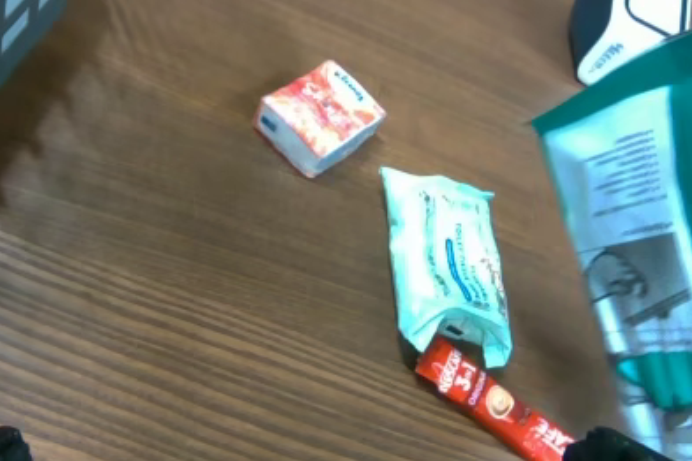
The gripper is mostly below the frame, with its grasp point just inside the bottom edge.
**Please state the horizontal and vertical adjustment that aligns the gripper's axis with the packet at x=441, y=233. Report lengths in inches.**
3.1 inches to the right / 2.5 inches down.

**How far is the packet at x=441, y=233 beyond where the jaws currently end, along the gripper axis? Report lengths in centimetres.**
About 23.7 centimetres.

